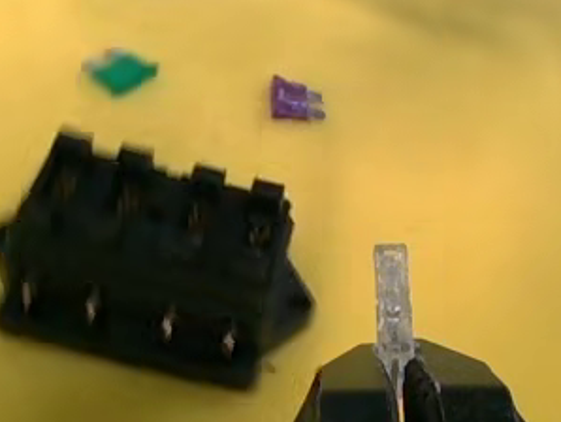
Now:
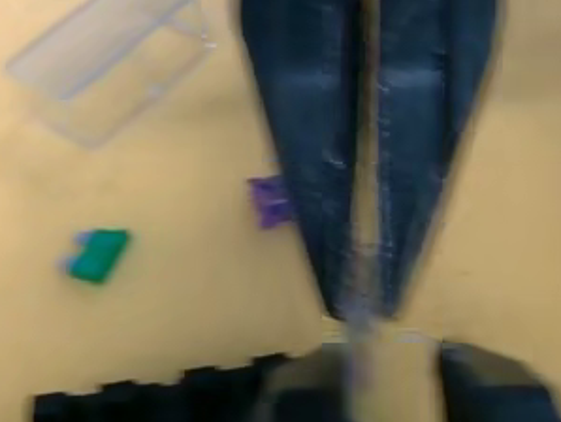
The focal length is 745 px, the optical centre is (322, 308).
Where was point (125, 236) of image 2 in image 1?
[152, 69]
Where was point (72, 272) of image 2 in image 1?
[97, 75]
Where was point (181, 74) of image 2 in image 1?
out of view
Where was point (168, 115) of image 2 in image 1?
out of view
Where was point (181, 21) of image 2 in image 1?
out of view
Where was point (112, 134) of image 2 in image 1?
out of view
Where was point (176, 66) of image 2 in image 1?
out of view
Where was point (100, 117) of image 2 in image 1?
out of view
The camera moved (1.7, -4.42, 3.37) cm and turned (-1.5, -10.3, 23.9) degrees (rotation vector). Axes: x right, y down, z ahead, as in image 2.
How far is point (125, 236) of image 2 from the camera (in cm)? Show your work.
In image 1: (152, 69)
Lens distortion: small
Without the rotation = (152, 69) rotated by (1.5, 10.3, -23.9) degrees = (201, 117)
Shift in y = 117 - 236 = -119 px
Pixels from centre = 117 - 308 = -191 px
Depth = (focal length * move down - pixels from centre * move ahead) / shift = (745 * (-4.42) - (-191) * 3.37) / (-119) = (-3292.9 - (-643.67)) / (-119) = -2649.23 / (-119) = 22.3 cm
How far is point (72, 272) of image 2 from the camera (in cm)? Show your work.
In image 1: (97, 75)
Lens distortion: small
Without the rotation = (97, 75) rotated by (1.5, 10.3, -23.9) degrees = (158, 146)
Shift in y = 146 - 272 = -126 px
Pixels from centre = 146 - 308 = -162 px
Depth = (focal length * move down - pixels from centre * move ahead) / shift = (745 * (-4.42) - (-162) * 3.37) / (-126) = (-3292.9 - (-545.94)) / (-126) = -2746.96 / (-126) = 21.8 cm
